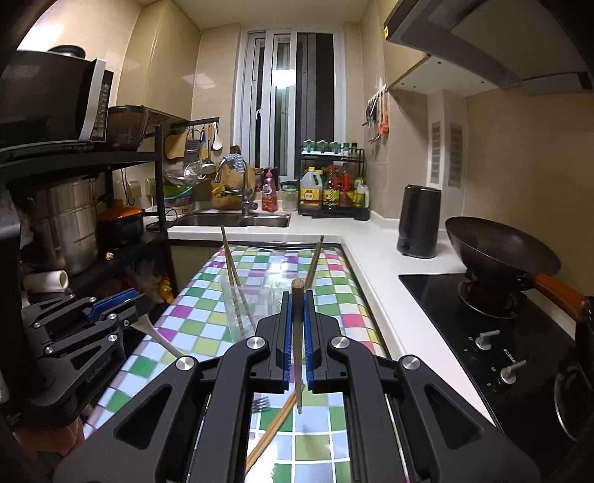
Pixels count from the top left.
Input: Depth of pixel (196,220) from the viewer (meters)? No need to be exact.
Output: 1.4m.
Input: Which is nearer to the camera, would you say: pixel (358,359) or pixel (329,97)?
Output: Pixel (358,359).
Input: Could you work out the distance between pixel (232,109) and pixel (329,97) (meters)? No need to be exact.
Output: 0.7m.
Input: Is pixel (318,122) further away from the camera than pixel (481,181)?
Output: Yes.
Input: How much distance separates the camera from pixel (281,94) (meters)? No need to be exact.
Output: 1.4m.
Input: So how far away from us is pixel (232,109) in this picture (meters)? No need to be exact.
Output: 1.3m.
